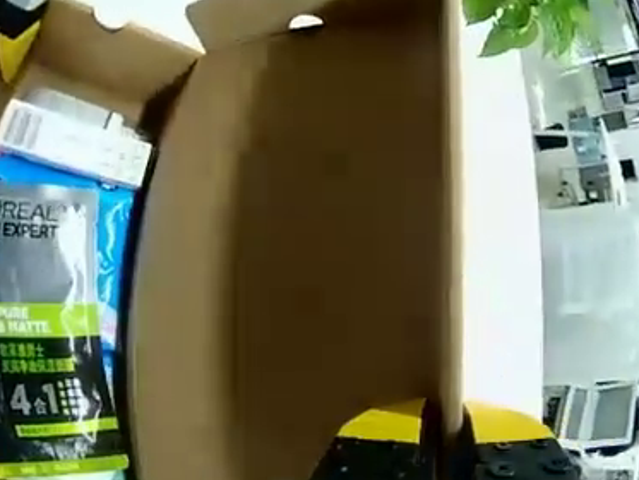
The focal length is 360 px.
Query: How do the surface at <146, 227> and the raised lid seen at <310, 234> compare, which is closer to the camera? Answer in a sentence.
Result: Of the surface at <146, 227> and the raised lid seen at <310, 234>, the shallower in depth is the raised lid seen at <310, 234>.
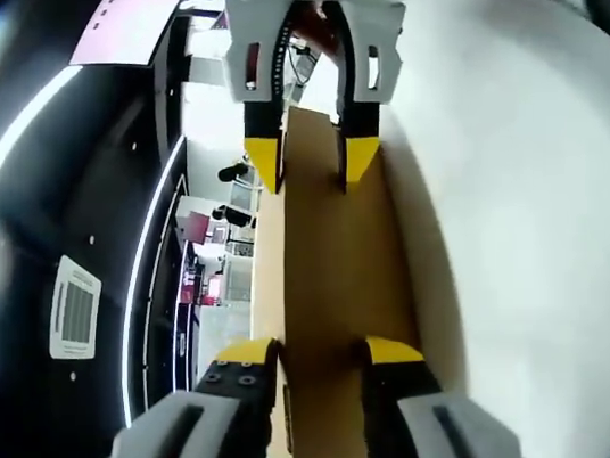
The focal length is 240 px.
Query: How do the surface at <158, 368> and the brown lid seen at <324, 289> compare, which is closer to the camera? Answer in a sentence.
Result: Of the surface at <158, 368> and the brown lid seen at <324, 289>, the shallower in depth is the brown lid seen at <324, 289>.
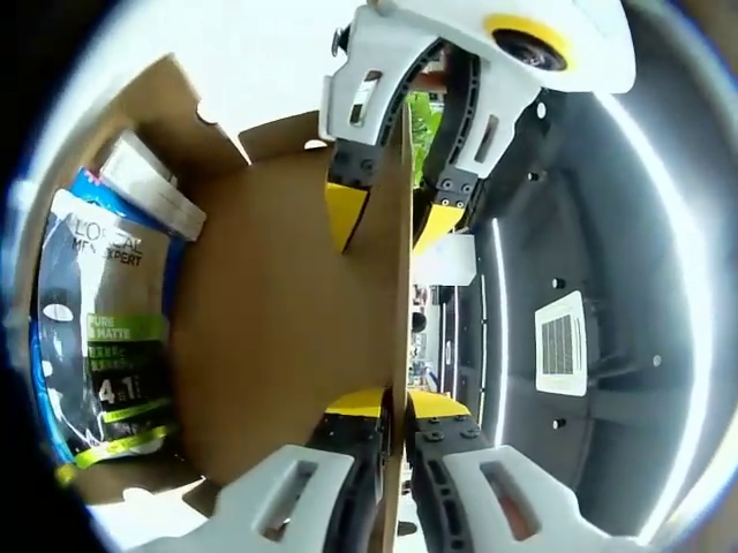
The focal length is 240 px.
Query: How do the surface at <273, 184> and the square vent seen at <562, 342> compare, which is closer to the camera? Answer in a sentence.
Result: Of the surface at <273, 184> and the square vent seen at <562, 342>, the shallower in depth is the surface at <273, 184>.
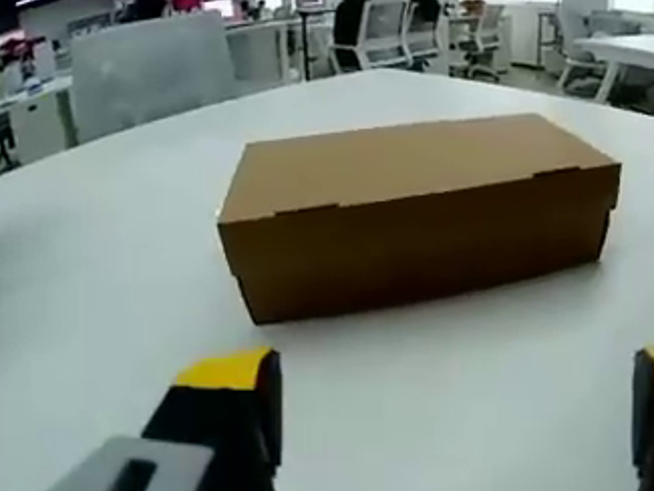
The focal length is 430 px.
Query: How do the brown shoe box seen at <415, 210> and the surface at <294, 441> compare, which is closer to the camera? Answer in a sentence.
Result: Of the brown shoe box seen at <415, 210> and the surface at <294, 441>, the shallower in depth is the surface at <294, 441>.
